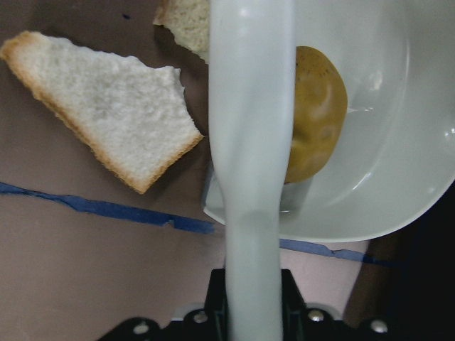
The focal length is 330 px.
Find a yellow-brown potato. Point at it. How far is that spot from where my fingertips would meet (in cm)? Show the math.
Where the fingertips would meet: pixel (254, 290), depth: about 16.0 cm
Yellow-brown potato: pixel (321, 96), depth: about 20.5 cm
Forward = object depth - fingertip depth = 20.5 - 16.0 = 4.5 cm
Right of the fingertips: about 4.5 cm
Down from the fingertips: about -10.4 cm
Straight-line distance = sqrt(forward^2 + right^2 + down^2) = sqrt(4.5^2 + 4.5^2 + (-10.4)^2) = 12.2 cm
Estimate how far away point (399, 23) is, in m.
0.263
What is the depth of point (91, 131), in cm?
18.8
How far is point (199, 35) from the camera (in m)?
0.201
